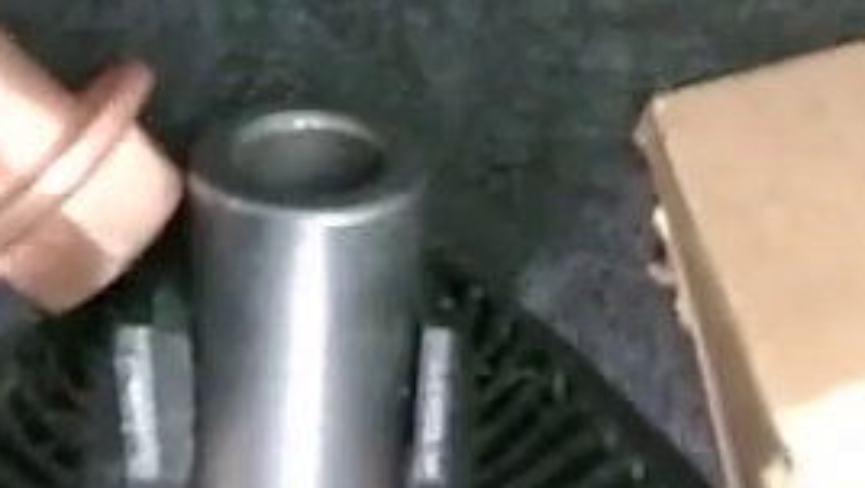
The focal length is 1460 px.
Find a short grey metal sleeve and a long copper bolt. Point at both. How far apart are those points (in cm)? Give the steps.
Short grey metal sleeve: pixel (308, 205), depth ≈ 10.6 cm
Long copper bolt: pixel (72, 189), depth ≈ 11.3 cm
Difference in the image plane ≈ 1.8 cm
Depth difference = 11.3 - 10.6 = 0.7 cm
Straight-line distance = √(difference in the image plane² + depth difference²) = √(1.8² + 0.7²) = 1.9 cm
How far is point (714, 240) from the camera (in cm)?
10.8
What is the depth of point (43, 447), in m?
0.102
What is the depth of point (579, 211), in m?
0.129
